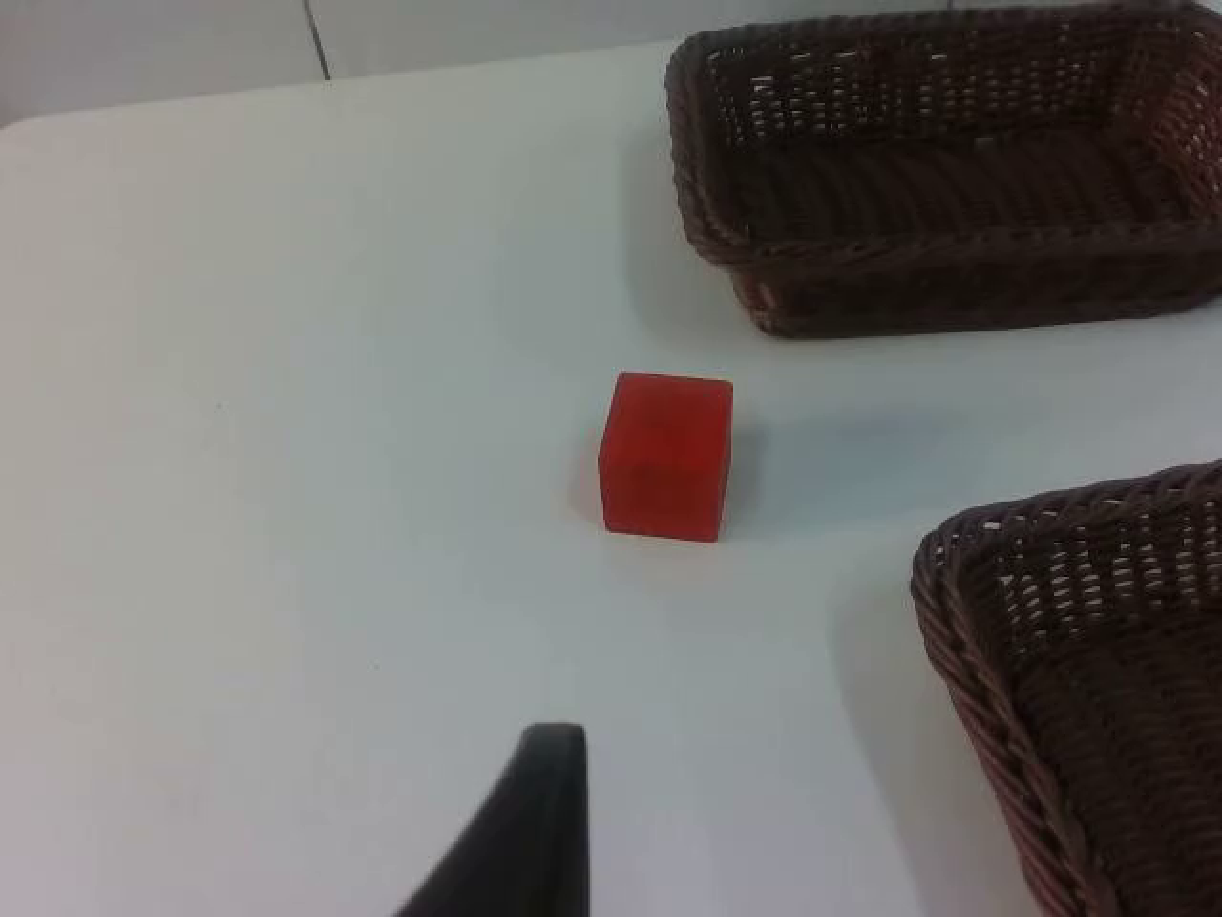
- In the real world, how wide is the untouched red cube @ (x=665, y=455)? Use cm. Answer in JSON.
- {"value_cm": 5.1}
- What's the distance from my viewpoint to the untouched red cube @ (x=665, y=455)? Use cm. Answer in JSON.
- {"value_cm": 45.7}
